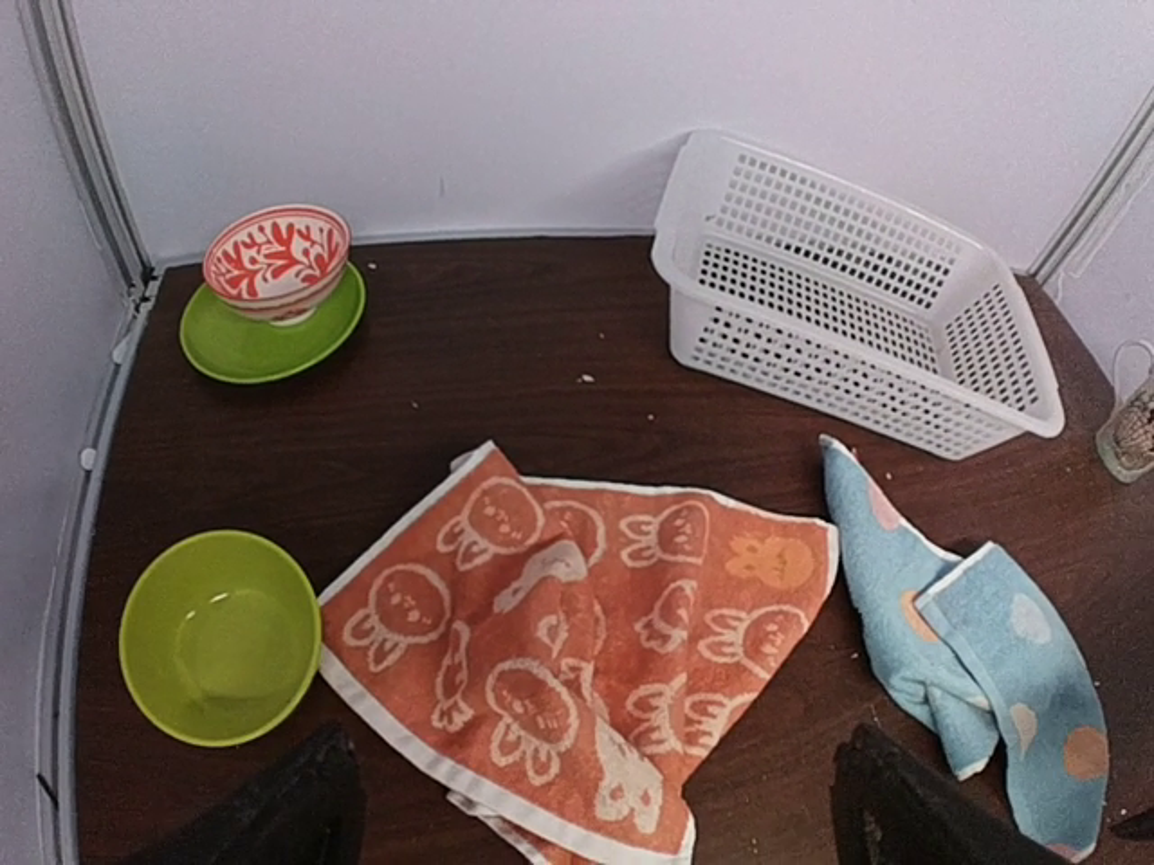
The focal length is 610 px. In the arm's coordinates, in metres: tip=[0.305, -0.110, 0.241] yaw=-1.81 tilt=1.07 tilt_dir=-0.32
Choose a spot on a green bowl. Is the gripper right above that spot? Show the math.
Green bowl: at (222, 613)
Going straight down, the gripper lands at: (529, 810)
Gap right in the picture ≈ -0.179 m
Gap up in the picture ≈ 0.083 m
Picture right, in the arm's axes = (cos(yaw), sin(yaw)) = (cos(-1.81), sin(-1.81)) = (-0.237, -0.972)
Picture up, in the arm's axes = (-sin(yaw), cos(yaw)) = (0.972, -0.237)
Move = gap right * picture right + gap up * picture up = -0.179 * (-0.237, -0.972) + 0.083 * (0.972, -0.237) = (0.123, 0.154) m
New position = tip + move = (0.305, -0.110) + (0.123, 0.154) = (0.428, 0.044) m
Length of the move = sqrt(0.123^2 + 0.154^2) = 0.197 m
Lined up (within 0.02 m)? 0.197 >= 0.02, so no
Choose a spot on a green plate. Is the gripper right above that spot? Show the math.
Green plate: at (238, 350)
Going straight down, the gripper lands at: (529, 810)
Gap right in the picture ≈ -0.243 m
Gap up in the picture ≈ 0.284 m
Picture right, in the arm's axes = (cos(yaw), sin(yaw)) = (cos(-1.81), sin(-1.81)) = (-0.237, -0.972)
Picture up, in the arm's axes = (-sin(yaw), cos(yaw)) = (0.972, -0.237)
Move = gap right * picture right + gap up * picture up = -0.243 * (-0.237, -0.972) + 0.284 * (0.972, -0.237) = (0.334, 0.169) m
New position = tip + move = (0.305, -0.110) + (0.334, 0.169) = (0.639, 0.059) m
Length of the move = sqrt(0.334^2 + 0.169^2) = 0.374 m
Lined up (within 0.02 m)? 0.374 >= 0.02, so no
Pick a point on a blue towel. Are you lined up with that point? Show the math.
Blue towel: at (970, 649)
Going straight down, the gripper lands at: (529, 810)
Gap right in the picture ≈ 0.288 m
Gap up in the picture ≈ 0.086 m
Picture right, in the arm's axes = (cos(yaw), sin(yaw)) = (cos(-1.81), sin(-1.81)) = (-0.237, -0.972)
Picture up, in the arm's axes = (-sin(yaw), cos(yaw)) = (0.972, -0.237)
Move = gap right * picture right + gap up * picture up = 0.288 * (-0.237, -0.972) + 0.086 * (0.972, -0.237) = (0.015, -0.300) m
New position = tip + move = (0.305, -0.110) + (0.015, -0.300) = (0.320, -0.410) m
Length of the move = sqrt(0.015^2 + (-0.300)^2) = 0.300 m
Lined up (within 0.02 m)? 0.300 >= 0.02, so no
